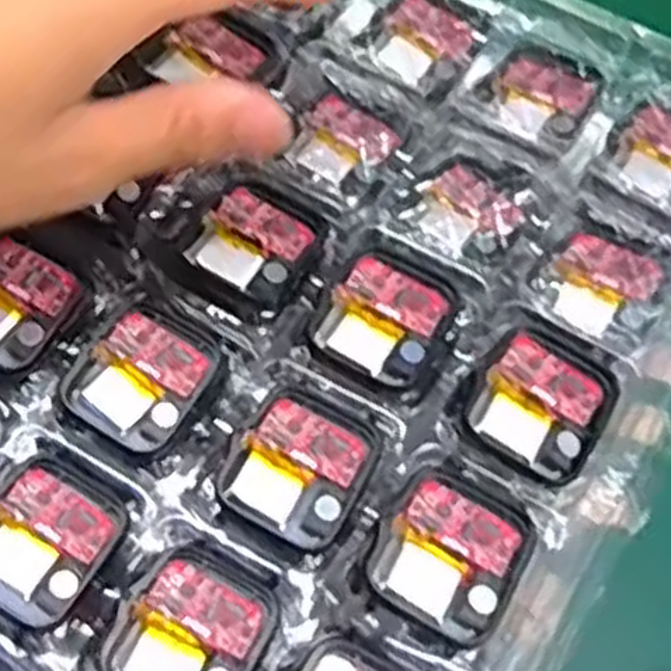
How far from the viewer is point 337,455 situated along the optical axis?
0.285m

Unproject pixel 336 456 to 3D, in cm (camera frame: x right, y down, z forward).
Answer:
(0.0, 3.5, 28.5)

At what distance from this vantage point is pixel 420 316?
309 mm

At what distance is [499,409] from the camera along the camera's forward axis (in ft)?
0.978

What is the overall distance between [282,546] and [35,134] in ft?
0.420

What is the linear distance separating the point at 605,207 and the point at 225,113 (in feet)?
0.494

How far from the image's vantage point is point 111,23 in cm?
23.4

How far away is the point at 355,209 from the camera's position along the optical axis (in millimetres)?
327

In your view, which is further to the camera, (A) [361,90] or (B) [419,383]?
(A) [361,90]

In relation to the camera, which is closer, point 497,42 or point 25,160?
point 25,160

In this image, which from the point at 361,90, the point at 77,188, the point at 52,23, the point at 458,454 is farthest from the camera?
the point at 361,90

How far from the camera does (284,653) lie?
0.849ft

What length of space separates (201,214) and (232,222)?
0.010 metres

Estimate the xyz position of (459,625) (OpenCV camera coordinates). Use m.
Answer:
(0.032, 0.077, 0.268)

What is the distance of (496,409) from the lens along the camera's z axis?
29.8 cm

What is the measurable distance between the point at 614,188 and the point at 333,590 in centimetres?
17.2

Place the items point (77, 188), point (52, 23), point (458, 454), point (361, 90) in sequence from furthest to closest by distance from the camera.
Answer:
point (361, 90) → point (458, 454) → point (77, 188) → point (52, 23)

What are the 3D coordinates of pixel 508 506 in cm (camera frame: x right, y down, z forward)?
(4.7, 4.7, 28.3)

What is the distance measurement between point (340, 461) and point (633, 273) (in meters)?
0.123

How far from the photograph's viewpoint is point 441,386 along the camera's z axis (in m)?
0.298

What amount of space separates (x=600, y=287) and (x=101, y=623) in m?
0.191

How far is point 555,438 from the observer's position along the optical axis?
0.295 meters

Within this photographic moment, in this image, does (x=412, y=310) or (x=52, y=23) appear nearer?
(x=52, y=23)
